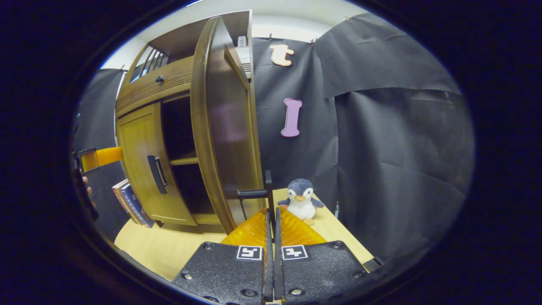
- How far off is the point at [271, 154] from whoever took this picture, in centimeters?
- 98.8 cm.
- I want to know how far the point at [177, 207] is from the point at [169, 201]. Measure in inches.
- 1.4 in.
